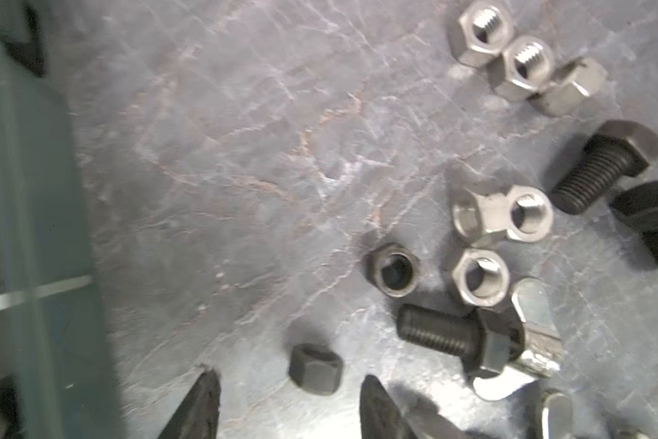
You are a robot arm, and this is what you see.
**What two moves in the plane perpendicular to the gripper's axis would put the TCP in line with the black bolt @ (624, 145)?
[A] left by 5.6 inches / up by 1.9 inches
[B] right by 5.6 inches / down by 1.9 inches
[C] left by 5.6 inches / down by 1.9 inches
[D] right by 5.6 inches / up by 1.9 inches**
D

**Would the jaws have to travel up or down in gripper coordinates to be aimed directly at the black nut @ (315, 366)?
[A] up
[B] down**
B

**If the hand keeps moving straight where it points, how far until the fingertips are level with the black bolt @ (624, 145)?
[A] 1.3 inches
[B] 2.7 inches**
B

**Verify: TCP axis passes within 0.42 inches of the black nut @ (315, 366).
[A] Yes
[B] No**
B

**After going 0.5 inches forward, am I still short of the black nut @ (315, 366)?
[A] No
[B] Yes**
B

